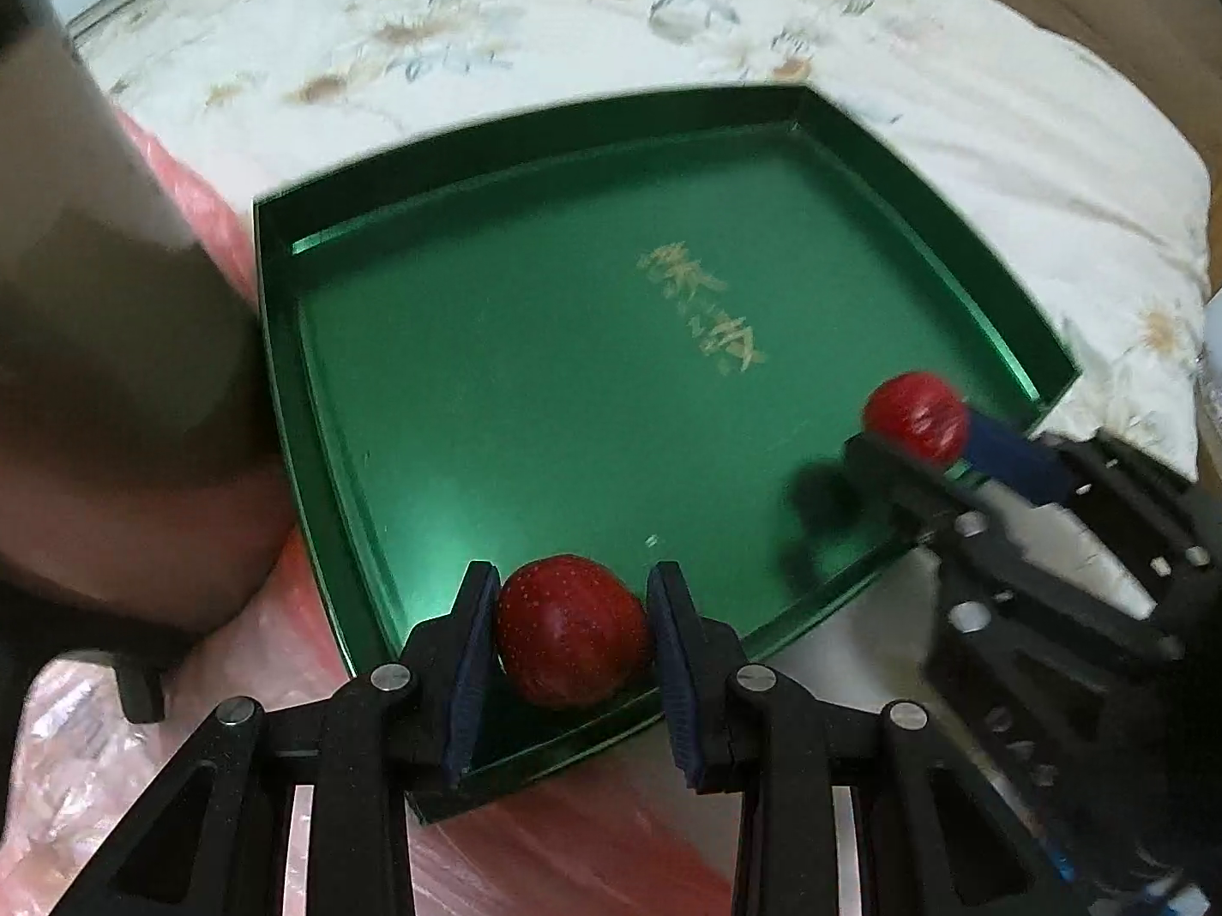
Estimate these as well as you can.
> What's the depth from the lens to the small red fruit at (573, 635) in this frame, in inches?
4.1 in
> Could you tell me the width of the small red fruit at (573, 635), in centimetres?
3.2 cm
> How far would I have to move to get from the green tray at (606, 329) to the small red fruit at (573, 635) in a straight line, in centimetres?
11.1 cm
